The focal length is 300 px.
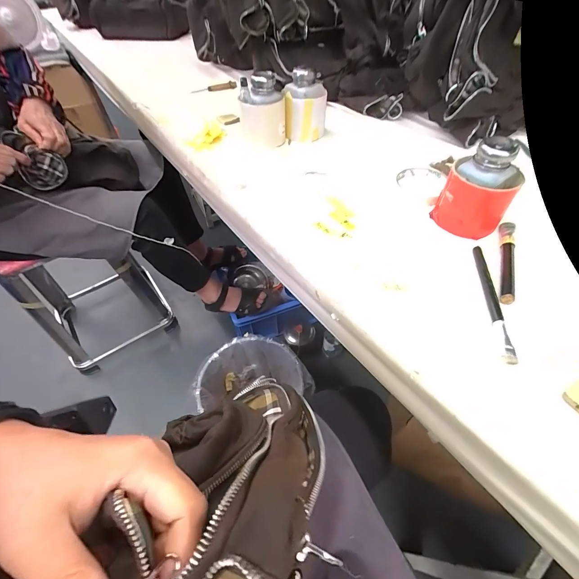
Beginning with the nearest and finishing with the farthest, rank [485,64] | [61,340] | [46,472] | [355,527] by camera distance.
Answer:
[46,472] → [355,527] → [485,64] → [61,340]

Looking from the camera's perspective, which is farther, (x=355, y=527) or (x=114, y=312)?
(x=114, y=312)

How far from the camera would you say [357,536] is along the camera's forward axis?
1.170ft

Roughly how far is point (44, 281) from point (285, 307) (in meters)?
0.945

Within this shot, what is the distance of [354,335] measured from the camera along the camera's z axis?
1.105ft

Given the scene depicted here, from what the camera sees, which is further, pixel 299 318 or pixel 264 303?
pixel 299 318

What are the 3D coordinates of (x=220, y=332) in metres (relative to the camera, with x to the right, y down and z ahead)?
(-0.289, 0.182, 1.270)

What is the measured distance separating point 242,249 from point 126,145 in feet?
1.641

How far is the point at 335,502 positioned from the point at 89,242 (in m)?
0.739

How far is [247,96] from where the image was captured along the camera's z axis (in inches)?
20.54

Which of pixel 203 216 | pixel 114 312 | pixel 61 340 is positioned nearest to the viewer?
pixel 61 340

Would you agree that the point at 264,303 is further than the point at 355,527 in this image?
Yes

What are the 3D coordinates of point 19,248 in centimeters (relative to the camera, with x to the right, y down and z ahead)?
(-61.7, -9.3, 69.9)

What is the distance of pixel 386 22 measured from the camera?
62.0 cm

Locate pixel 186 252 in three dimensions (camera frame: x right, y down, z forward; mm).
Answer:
(-282, -99, 830)

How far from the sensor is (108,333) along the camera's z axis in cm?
140.0

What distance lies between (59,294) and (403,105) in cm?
137.8

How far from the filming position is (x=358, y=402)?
19.13 inches

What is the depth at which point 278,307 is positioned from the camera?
3.450 feet

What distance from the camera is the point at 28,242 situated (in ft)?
2.271

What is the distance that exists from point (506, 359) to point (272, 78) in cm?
53.2

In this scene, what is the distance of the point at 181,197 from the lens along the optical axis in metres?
0.953

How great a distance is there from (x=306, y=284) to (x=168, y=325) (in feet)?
3.258
